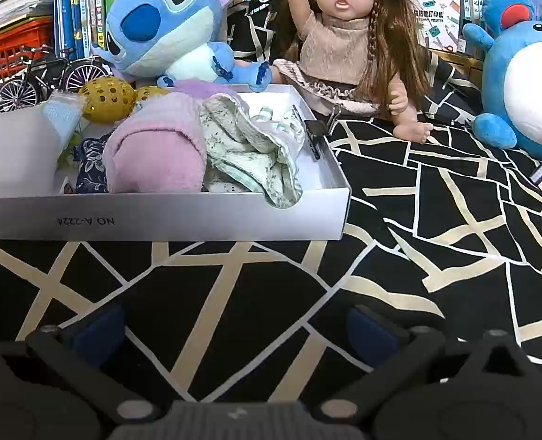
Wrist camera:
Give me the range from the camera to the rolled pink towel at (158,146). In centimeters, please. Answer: 17.0 cm
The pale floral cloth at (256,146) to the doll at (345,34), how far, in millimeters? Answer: 241 mm
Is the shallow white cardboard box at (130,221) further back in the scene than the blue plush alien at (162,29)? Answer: no
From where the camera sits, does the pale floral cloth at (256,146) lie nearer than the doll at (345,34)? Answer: yes
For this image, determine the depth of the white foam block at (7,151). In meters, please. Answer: 0.177 m
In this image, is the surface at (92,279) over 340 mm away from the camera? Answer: no
